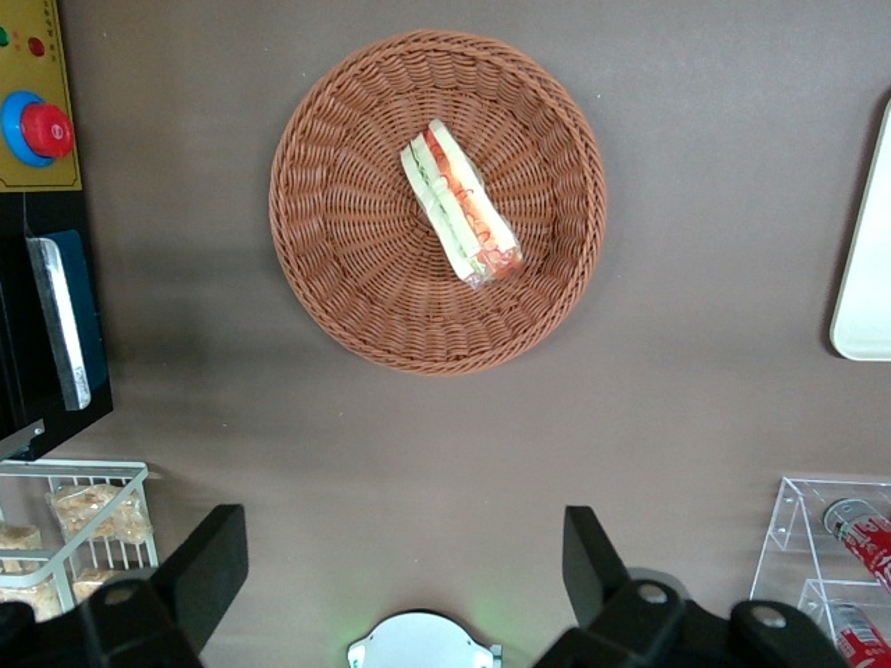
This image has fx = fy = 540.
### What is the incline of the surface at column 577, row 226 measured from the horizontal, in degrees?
64 deg

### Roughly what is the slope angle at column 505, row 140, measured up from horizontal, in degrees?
4 deg

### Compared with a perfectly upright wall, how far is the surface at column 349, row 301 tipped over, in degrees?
36 deg

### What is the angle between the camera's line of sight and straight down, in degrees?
18 deg

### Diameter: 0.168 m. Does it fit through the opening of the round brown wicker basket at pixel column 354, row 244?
yes

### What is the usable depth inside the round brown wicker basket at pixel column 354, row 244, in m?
0.045 m

